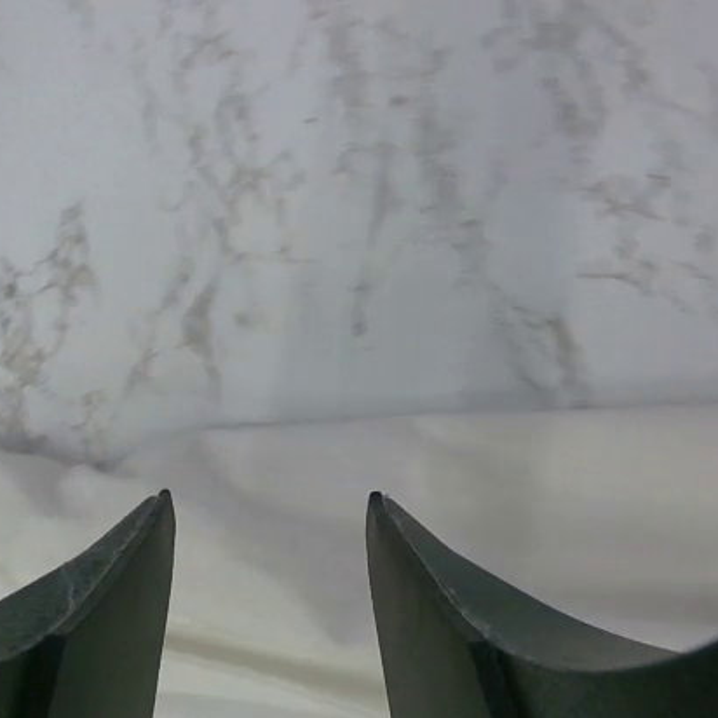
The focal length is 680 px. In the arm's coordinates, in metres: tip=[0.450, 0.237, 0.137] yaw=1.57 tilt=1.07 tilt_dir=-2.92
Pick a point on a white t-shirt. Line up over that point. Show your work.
White t-shirt: pixel (560, 506)
Spot straight below the gripper: (390, 519)
Error right in the image ≈ 0.060 m
Error up in the image ≈ 0.003 m
Image right, in the arm's axes = (cos(yaw), sin(yaw)) = (cos(1.57), sin(1.57)) = (0.001, 1.000)
Image up, in the arm's axes = (-sin(yaw), cos(yaw)) = (-1.000, 0.001)
Move = error right * image right + error up * image up = 0.060 * (0.001, 1.000) + 0.003 * (-1.000, 0.001) = (-0.003, 0.060) m
Target = tip + move = (0.450, 0.237) + (-0.003, 0.060) = (0.447, 0.297) m
Length of the move = sqrt((-0.003)^2 + 0.060^2) = 0.060 m
Already lined up (within 0.02 m)? 0.060 >= 0.02, so no
